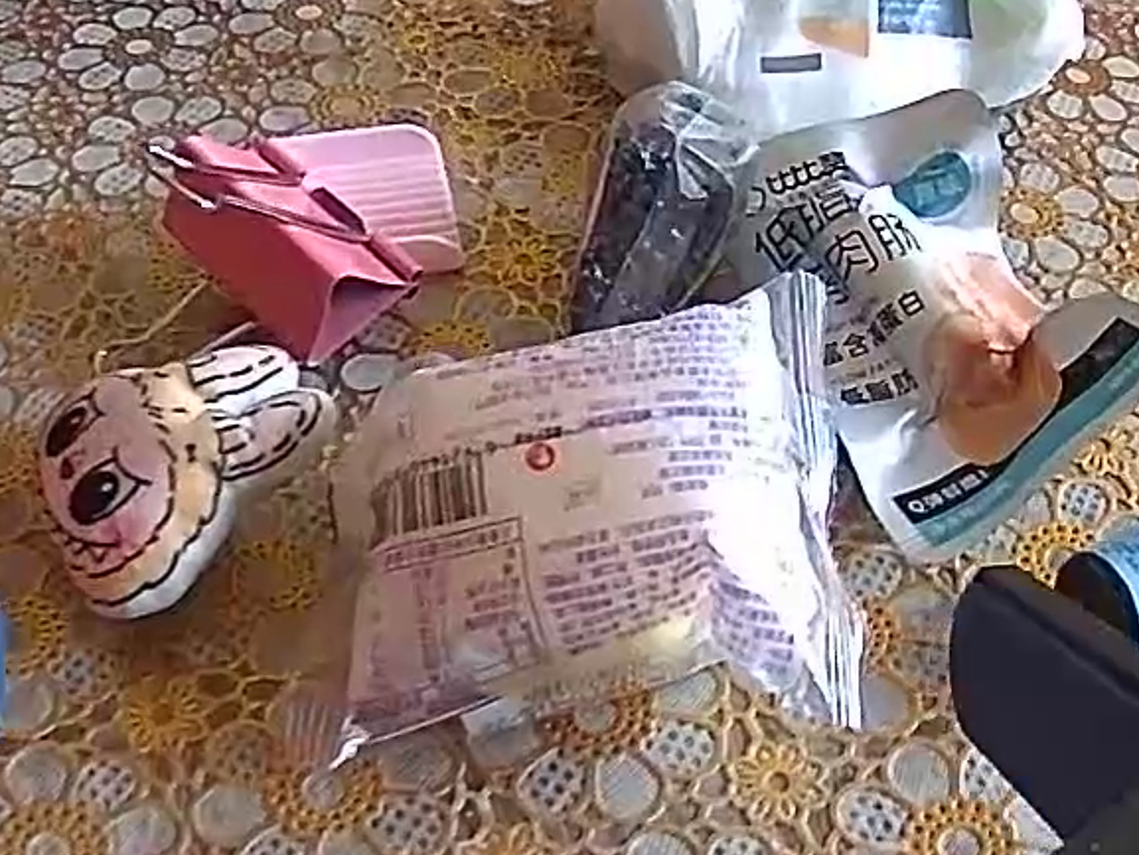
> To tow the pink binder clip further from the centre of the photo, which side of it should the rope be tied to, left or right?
left
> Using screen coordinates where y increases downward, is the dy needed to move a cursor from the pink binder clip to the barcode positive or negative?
positive
